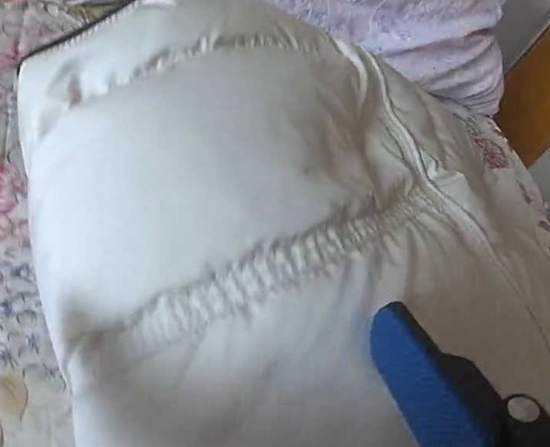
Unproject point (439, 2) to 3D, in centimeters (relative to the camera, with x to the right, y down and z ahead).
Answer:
(19.5, -23.7, 47.5)

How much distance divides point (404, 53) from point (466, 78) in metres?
0.131

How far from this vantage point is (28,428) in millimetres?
146

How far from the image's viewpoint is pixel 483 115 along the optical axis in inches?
26.44

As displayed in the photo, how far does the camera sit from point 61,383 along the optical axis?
0.163m

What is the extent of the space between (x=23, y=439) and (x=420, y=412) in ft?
0.442

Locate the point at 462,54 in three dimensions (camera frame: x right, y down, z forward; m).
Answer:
(0.241, -0.200, 0.538)

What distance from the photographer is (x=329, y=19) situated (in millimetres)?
431

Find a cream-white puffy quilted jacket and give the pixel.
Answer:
(241, 263)

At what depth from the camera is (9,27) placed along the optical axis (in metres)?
0.251

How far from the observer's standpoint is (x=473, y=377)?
86 millimetres

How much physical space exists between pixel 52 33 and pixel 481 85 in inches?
21.57

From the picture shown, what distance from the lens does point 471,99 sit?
0.620 meters

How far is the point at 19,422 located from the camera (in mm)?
145
